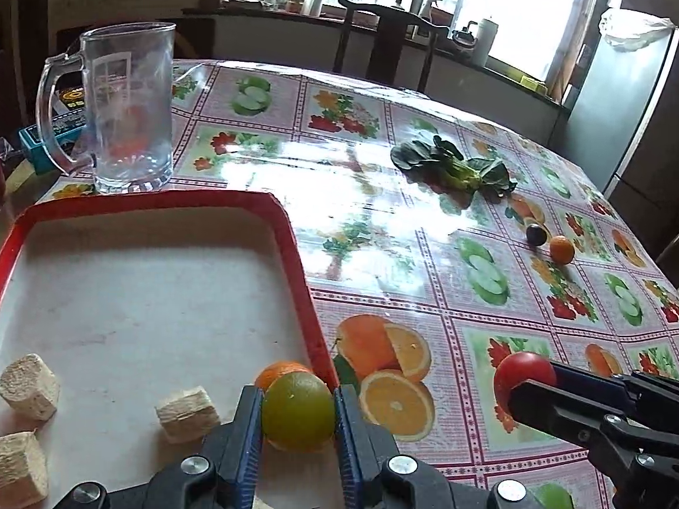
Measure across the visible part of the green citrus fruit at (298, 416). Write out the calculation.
Real size ~ 2.7 cm
Edges: (298, 371), (298, 451)
Size in the image = 451 - 371 = 80 px
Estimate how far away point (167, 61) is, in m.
0.23
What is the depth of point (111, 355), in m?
0.19
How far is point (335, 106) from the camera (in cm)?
43.7
